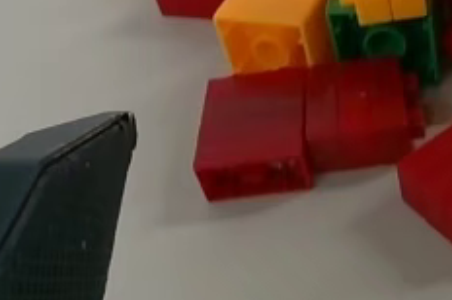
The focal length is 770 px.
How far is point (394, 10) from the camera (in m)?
0.203
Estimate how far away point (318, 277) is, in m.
0.184
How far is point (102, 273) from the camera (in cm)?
9.0
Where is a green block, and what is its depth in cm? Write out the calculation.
Location: (412, 39)
Edges: (332, 37), (443, 16)
Span in pixels = √((443 − 332)² + (37 − 16)²) = 113 px
Physical span ≈ 3.2 cm
Depth = focal length × physical span ÷ span in pixels = 770 × 3.2 ÷ 113 = 21.8 cm
